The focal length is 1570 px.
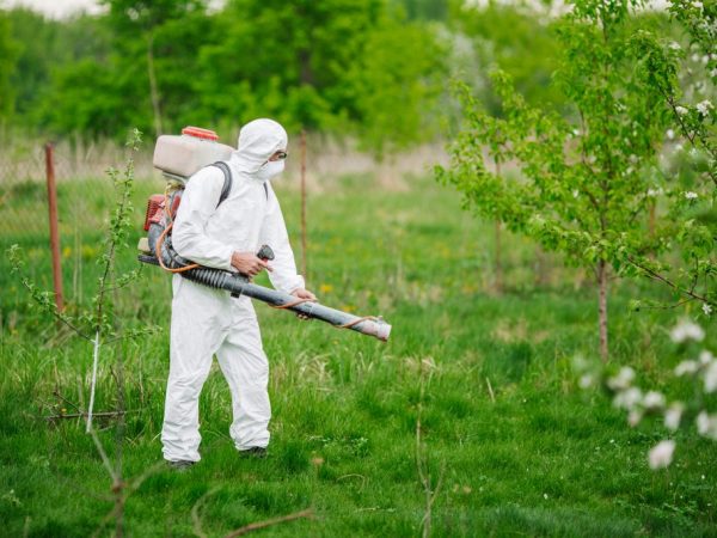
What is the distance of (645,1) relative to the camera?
11758 mm

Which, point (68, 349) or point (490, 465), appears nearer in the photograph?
point (490, 465)

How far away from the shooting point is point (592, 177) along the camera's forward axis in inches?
516

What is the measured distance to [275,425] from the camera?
1088 cm

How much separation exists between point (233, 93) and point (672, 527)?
56.6 meters

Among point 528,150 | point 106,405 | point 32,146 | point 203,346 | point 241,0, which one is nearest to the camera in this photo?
point 203,346

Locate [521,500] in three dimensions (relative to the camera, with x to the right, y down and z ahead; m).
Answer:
(0.95, 1.34, 9.12)

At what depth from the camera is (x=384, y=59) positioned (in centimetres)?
4991

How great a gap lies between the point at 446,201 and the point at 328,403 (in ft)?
84.8

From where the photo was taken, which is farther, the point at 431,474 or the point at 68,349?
the point at 68,349

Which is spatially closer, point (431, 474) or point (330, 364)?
point (431, 474)

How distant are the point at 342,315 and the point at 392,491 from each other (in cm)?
110

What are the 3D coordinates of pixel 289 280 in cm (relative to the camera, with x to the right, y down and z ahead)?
(-43, 7, 980)

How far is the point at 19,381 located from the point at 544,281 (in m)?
10.4

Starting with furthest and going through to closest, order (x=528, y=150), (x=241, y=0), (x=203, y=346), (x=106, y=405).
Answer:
(x=241, y=0)
(x=528, y=150)
(x=106, y=405)
(x=203, y=346)

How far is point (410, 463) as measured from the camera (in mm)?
9922

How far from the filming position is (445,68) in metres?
72.8

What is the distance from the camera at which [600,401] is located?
12570 mm

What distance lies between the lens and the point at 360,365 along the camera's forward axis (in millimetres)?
13273

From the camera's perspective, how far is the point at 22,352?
12187 mm

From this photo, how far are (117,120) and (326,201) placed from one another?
111 ft

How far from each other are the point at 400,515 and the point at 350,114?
196 ft

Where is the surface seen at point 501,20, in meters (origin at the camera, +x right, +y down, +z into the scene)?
(4.97, -8.63, 54.72)
